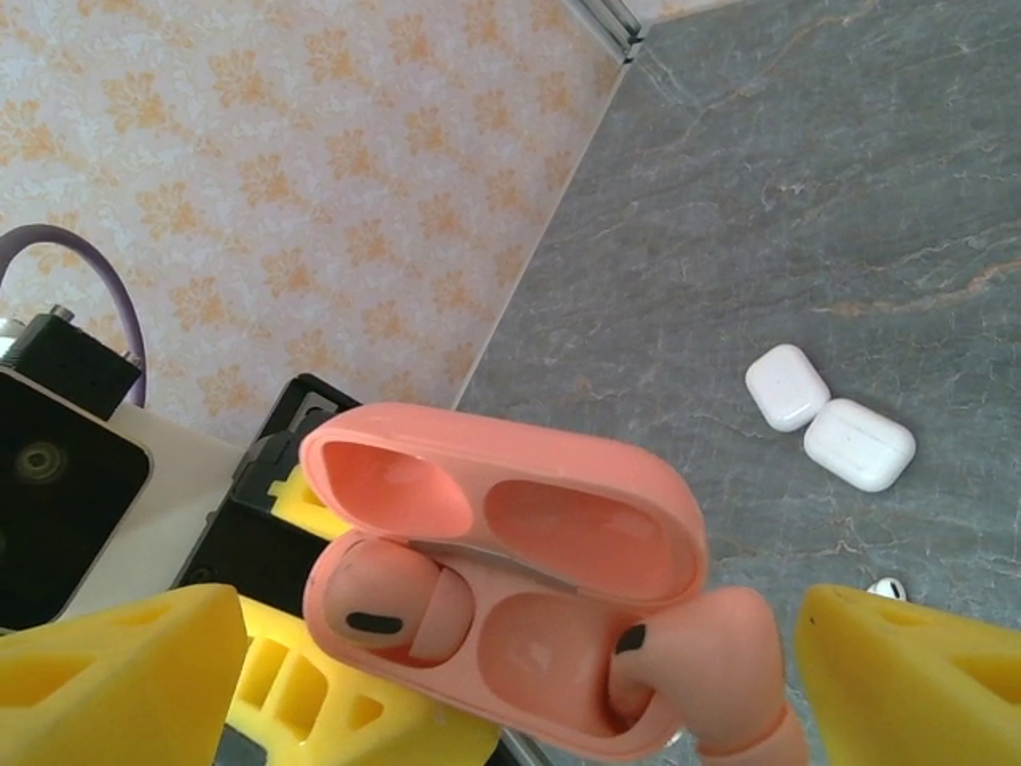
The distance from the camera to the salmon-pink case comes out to 3 in.
